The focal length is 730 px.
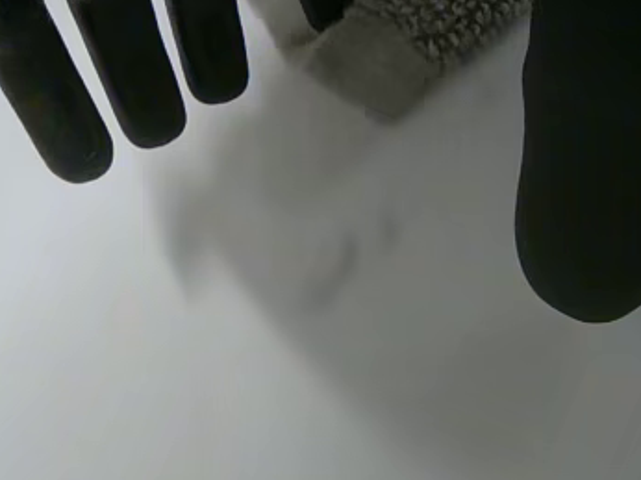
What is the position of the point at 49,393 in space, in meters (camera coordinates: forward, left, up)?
(0.204, 0.077, -0.043)

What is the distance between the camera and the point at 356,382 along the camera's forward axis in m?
0.14

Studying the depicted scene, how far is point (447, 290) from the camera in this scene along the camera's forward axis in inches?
5.46

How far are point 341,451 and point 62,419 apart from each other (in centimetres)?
9.4

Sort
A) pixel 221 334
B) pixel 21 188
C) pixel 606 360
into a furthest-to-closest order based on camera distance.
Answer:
pixel 21 188, pixel 221 334, pixel 606 360

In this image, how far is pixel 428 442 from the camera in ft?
0.42

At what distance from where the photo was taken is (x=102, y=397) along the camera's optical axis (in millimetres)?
188

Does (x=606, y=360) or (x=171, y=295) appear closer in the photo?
(x=606, y=360)

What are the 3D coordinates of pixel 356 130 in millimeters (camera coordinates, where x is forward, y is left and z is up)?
(171, -8, 26)

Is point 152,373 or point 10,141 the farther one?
point 10,141

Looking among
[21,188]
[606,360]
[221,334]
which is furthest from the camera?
[21,188]

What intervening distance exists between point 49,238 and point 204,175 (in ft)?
0.24

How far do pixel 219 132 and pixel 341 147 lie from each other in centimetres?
4.8

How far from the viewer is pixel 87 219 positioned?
0.23 m

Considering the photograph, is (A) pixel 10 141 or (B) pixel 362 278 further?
(A) pixel 10 141

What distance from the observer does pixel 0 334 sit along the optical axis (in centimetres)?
23.4

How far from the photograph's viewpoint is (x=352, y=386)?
0.468ft

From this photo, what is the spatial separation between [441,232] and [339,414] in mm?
41

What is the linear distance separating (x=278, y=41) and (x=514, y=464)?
13.1 cm

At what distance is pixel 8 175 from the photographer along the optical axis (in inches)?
11.11

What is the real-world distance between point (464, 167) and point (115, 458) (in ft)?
0.35

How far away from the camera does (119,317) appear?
198mm

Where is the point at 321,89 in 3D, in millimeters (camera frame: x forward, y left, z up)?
(185, 0, 38)
